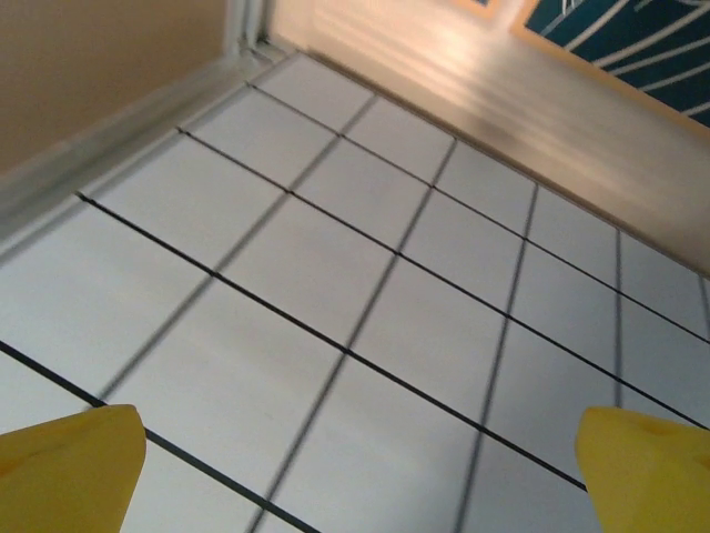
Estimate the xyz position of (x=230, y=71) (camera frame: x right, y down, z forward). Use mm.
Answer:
(-123, -197, 436)

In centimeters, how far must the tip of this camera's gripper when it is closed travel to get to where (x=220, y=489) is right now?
15.8

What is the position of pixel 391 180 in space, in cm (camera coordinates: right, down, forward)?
(3.5, -8.1, 40.1)

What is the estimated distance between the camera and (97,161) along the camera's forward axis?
1.027 feet

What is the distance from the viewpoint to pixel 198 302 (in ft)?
0.891

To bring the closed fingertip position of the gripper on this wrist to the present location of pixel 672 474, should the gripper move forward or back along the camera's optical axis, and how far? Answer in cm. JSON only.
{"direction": "back", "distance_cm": 2.5}

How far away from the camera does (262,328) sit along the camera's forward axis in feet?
0.902

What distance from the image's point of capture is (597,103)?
43.5cm

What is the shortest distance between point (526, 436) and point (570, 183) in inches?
12.58

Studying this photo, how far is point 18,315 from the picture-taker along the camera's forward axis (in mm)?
235

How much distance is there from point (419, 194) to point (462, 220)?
4.5 centimetres

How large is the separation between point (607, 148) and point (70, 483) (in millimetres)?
522

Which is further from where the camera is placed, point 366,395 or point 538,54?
point 538,54

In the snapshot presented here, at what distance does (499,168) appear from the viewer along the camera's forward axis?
47.0cm

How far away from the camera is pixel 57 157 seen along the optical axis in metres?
0.304

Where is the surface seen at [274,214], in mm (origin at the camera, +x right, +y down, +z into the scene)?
(-60, -41, 335)

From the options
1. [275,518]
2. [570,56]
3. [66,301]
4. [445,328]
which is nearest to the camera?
[275,518]

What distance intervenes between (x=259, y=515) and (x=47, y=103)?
0.320 metres

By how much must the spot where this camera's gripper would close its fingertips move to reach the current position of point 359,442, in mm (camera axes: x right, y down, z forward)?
(3, 65, 157)

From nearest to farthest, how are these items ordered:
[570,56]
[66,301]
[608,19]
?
[66,301] → [608,19] → [570,56]

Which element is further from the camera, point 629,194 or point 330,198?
point 629,194

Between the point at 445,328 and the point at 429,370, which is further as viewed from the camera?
the point at 445,328

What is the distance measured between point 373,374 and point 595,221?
1.079ft

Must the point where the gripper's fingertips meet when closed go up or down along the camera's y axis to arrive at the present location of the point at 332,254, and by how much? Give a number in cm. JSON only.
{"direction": "up", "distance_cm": 4.5}

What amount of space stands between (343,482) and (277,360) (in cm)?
7.8

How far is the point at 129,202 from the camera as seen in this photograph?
11.81 inches

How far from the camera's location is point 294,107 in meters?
0.424
